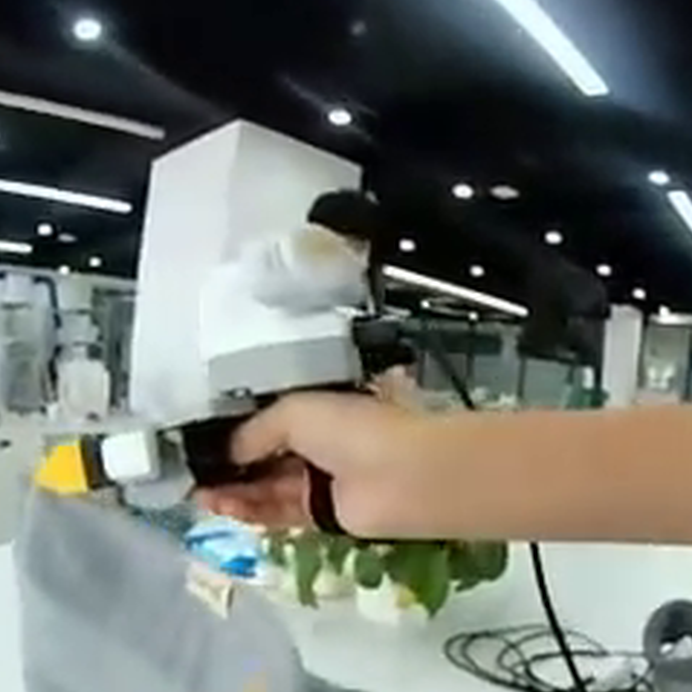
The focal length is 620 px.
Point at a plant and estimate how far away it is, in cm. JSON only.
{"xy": [429, 568], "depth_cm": 79.1}
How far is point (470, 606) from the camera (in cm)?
101.4
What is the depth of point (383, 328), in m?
0.293
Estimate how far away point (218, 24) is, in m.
2.654
